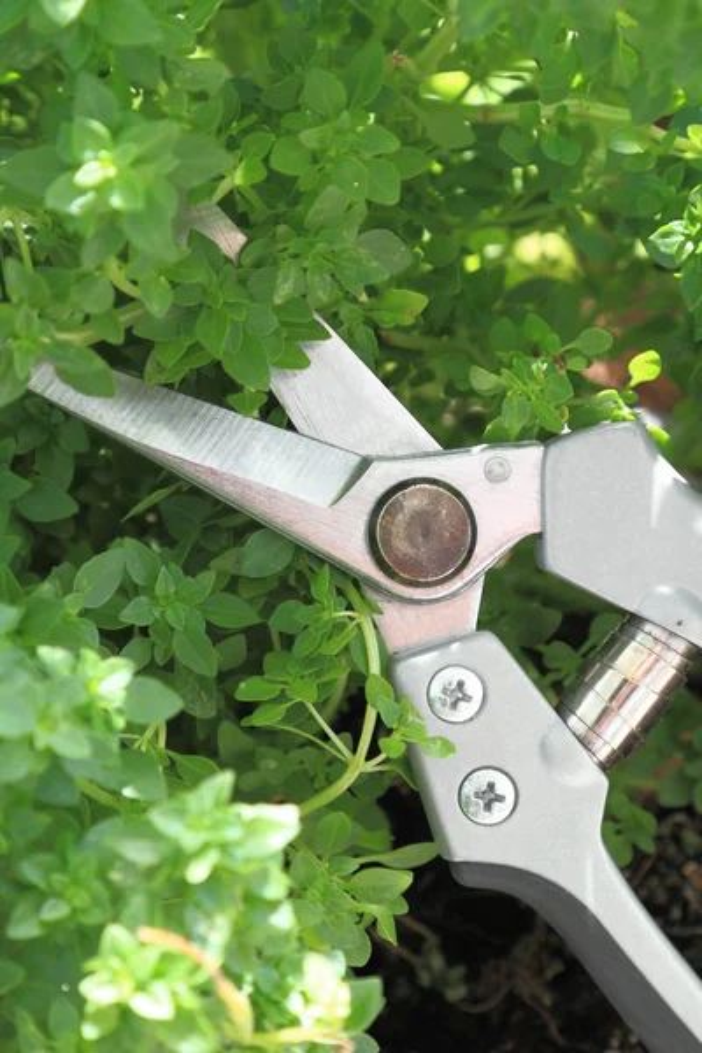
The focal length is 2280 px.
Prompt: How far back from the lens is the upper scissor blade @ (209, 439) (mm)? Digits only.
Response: 307

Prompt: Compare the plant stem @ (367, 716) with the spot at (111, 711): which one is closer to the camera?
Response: spot at (111, 711)

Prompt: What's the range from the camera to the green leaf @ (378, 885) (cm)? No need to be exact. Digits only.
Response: 31

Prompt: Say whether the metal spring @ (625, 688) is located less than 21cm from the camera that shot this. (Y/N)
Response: N

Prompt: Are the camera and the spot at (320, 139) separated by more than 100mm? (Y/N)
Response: Y

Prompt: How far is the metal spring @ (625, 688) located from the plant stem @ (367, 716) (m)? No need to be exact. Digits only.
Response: 0.04

